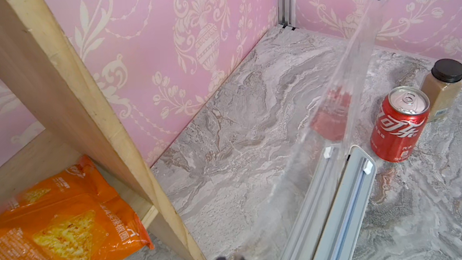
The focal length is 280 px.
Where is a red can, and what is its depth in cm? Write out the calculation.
Location: (405, 106)
Edge pixels: (388, 160), (412, 87)
Size in pixels = √((412 - 388)² + (160 - 87)²) = 77 px
Physical size ≈ 11.9 cm
Depth = focal length × physical size / size in pixels = 280 × 11.9 / 77 = 43.3 cm
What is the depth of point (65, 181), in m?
0.25
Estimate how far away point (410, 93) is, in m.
0.43
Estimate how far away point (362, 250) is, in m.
0.41
